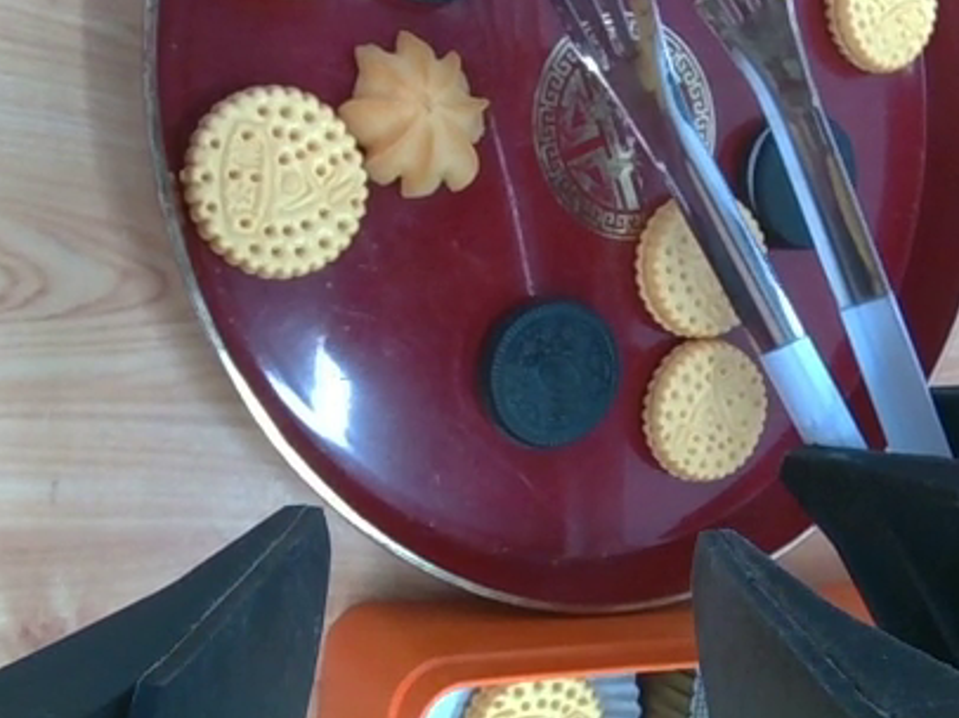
Query: For a person facing the camera, which one is on their right, the gold emblem or the golden cookie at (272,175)?
Result: the golden cookie
Query: From the camera's view, can you rule out the golden cookie being to the left of the gold emblem?
Result: no
